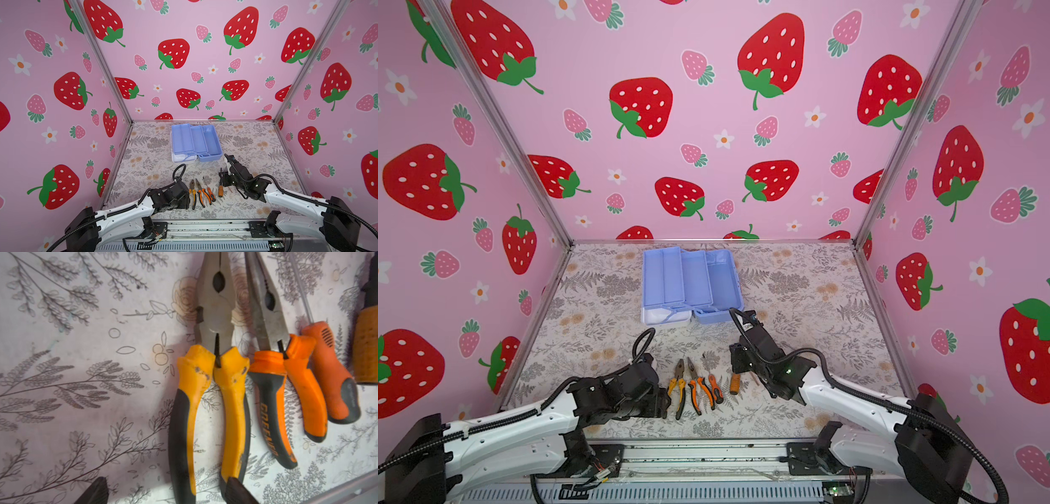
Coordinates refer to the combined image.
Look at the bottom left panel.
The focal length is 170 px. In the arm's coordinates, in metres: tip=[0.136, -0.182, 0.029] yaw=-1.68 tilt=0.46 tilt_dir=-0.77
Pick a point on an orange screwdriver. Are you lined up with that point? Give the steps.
Orange screwdriver: at (329, 375)
Going straight down, the gripper lands at: (153, 460)
Error right in the picture ≈ 0.152 m
Error up in the picture ≈ 0.054 m
Picture right, in the arm's axes = (cos(yaw), sin(yaw)) = (cos(-1.68), sin(-1.68)) = (-0.109, -0.994)
Picture up, in the arm's axes = (-sin(yaw), cos(yaw)) = (0.994, -0.109)
Move = error right × picture right + error up × picture up = 0.152 × (-0.109, -0.994) + 0.054 × (0.994, -0.109) = (0.037, -0.157) m
New position = tip + move = (0.136, -0.182) + (0.037, -0.157) = (0.173, -0.339) m
Distance to move = √(0.037² + (-0.157)²) = 0.161 m
Lined up (within 0.02 m)? 0.161 ≥ 0.02, so no
